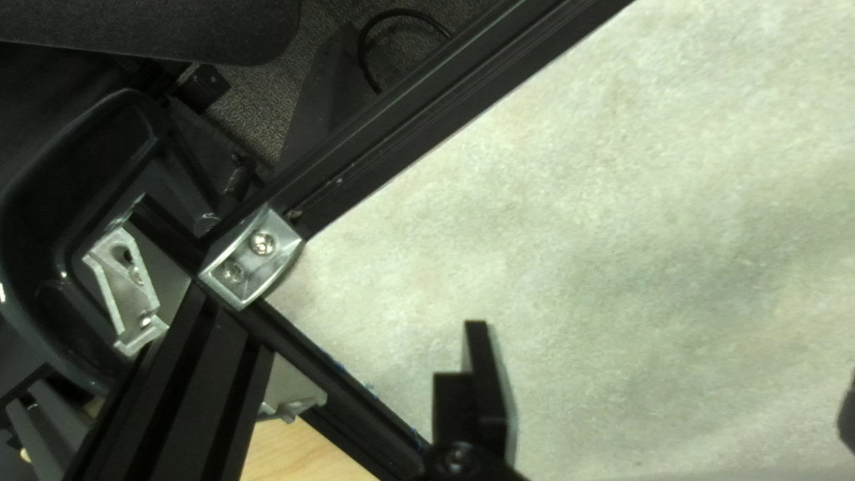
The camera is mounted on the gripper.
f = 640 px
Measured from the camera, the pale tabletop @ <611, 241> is 9 inches away.
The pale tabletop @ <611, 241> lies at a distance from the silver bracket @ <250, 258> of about 5 inches.
